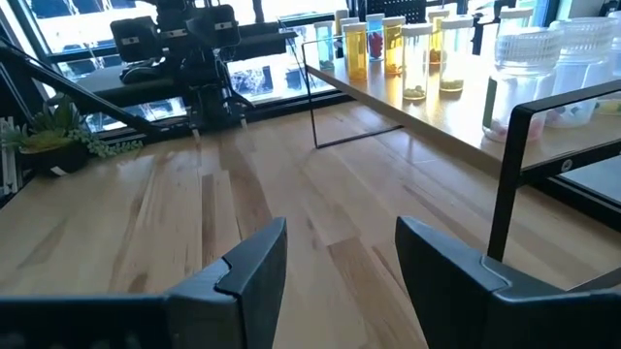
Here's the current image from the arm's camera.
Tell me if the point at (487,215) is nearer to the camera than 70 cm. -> yes
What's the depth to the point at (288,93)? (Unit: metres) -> Depth: 0.816 m.
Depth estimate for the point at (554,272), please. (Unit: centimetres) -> I'd say 27.8 cm.
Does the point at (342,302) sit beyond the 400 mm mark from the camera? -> no
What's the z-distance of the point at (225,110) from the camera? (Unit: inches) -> Close to 27.9 in.
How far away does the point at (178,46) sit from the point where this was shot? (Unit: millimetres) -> Somewhere near 531 mm.
